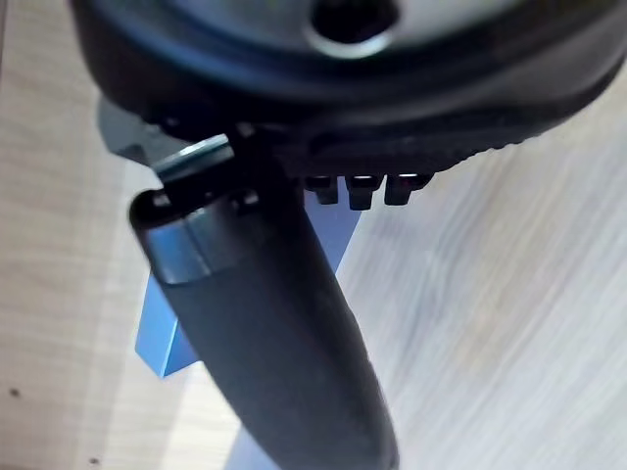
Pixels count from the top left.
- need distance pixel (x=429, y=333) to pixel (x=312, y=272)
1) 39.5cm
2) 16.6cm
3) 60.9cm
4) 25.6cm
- 2
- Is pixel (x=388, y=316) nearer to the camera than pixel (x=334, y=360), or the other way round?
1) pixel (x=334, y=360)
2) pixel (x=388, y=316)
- 1
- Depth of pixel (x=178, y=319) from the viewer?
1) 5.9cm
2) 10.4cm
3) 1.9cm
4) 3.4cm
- 1
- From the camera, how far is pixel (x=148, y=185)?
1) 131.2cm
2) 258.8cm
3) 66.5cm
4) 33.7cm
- 4
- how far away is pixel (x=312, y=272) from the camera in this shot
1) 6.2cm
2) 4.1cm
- 1
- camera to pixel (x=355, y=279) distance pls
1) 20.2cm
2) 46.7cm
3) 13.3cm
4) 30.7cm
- 4
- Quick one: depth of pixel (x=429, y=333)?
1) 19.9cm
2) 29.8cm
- 1
